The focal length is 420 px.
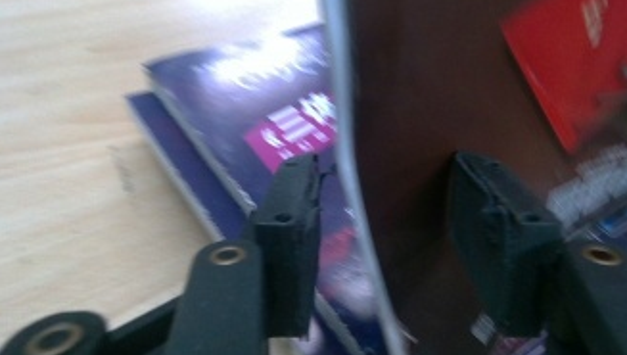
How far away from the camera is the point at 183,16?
0.934 feet

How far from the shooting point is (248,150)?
16.8 centimetres

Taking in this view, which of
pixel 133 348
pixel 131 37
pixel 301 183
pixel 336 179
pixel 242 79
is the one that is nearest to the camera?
pixel 133 348

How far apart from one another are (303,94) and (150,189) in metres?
0.082

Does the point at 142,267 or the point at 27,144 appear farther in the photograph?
the point at 27,144

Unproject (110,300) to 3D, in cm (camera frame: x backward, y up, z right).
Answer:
(-16.2, -4.6, -7.5)

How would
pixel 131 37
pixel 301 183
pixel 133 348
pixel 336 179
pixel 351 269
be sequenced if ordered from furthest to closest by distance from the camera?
1. pixel 131 37
2. pixel 336 179
3. pixel 351 269
4. pixel 301 183
5. pixel 133 348

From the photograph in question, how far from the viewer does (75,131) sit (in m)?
0.210

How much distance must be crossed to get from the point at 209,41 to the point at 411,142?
0.699 feet

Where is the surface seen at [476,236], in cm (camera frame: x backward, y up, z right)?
(-8.5, -1.2, 3.4)

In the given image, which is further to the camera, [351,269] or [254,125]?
[254,125]

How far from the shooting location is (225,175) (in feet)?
0.529

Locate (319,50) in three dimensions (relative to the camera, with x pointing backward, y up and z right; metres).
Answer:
(-0.223, 0.068, 0.003)

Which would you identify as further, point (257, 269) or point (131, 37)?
point (131, 37)

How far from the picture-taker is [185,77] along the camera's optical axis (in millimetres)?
188

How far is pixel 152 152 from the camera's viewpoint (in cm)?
20.8

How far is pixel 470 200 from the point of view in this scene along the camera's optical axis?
3.45 inches

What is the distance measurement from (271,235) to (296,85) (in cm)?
13.8

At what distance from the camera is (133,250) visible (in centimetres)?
17.5

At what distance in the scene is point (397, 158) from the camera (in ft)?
0.306

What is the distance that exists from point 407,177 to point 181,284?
11.2 cm

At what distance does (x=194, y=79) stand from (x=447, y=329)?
145 mm

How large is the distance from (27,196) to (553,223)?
0.654ft
